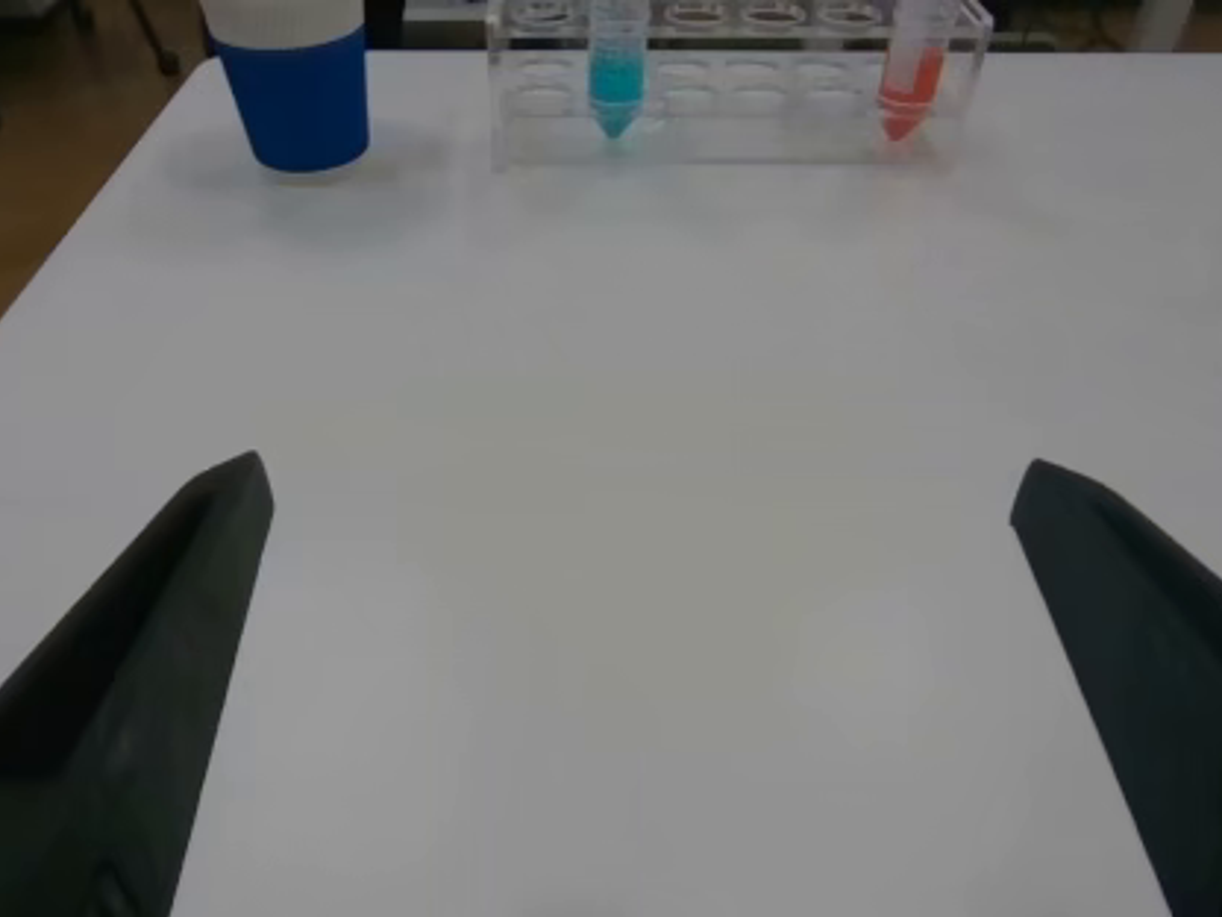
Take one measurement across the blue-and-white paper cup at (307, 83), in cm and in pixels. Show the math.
True size ≈ 6.3 cm
Endpoints: (232, 88), (366, 80)
Apparent size = sqrt((366 - 232)^2 + (88 - 80)^2) = 134 px
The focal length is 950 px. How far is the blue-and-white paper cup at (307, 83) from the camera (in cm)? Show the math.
Distance from the camera = focal length * true size / apparent size = 950 * 6.3 / 134 = 44.7 cm
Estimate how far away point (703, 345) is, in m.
0.38
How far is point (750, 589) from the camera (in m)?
0.29
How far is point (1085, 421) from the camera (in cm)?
35.0
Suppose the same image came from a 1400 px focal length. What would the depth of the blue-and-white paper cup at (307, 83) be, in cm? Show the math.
Distance from the camera = focal length * true size / apparent size = 1400 * 6.3 / 134 = 65.8 cm
